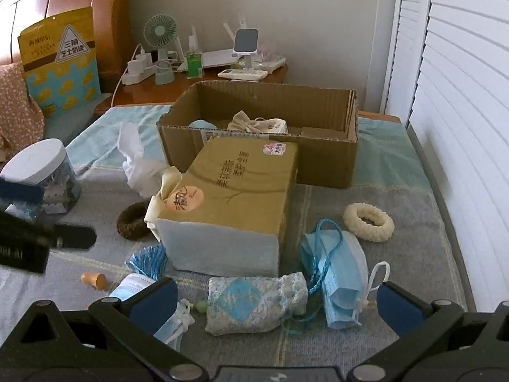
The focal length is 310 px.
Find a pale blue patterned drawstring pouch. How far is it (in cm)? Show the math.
Location: (256, 302)
Edges: (206, 307), (308, 301)
Size in the image = sqrt((308 - 206)^2 + (307 - 301)^2) = 102 px
Physical size: about 7.4 cm
Depth = focal length * physical size / size in the image = 310 * 7.4 / 102 = 22.5 cm
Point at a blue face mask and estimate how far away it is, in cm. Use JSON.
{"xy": [337, 266], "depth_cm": 21.2}
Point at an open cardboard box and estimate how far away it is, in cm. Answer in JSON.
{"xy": [323, 164], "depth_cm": 32.0}
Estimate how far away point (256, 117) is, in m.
0.432
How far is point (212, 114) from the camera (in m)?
0.442
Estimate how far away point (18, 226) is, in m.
0.126
